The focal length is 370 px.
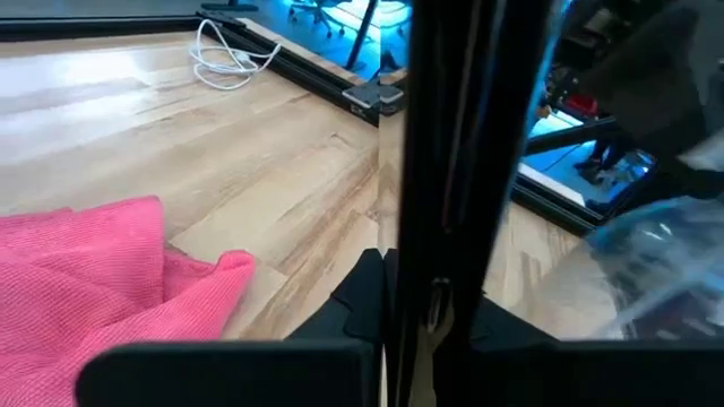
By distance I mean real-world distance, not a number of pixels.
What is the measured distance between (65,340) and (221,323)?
0.07m

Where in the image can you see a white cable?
(232, 57)

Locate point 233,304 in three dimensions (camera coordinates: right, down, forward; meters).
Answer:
(-0.082, 0.061, 0.228)

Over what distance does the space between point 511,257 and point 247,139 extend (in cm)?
33.2

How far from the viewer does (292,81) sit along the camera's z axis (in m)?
0.59

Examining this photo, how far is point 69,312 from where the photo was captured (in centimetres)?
17.8

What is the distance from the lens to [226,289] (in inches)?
8.82

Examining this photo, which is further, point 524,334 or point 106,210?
point 106,210

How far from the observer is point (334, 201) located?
14.98 inches

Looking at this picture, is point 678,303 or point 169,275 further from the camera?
point 169,275

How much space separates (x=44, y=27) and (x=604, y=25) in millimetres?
555

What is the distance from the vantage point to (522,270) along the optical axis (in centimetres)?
41.1

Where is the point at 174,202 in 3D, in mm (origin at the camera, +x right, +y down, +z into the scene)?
(-156, -3, 300)

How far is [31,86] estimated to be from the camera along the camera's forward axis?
1.136 feet

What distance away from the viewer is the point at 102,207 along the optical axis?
235 millimetres

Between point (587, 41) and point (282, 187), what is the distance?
10.89 inches

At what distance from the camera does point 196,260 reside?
0.26 meters

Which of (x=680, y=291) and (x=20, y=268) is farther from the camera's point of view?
(x=20, y=268)
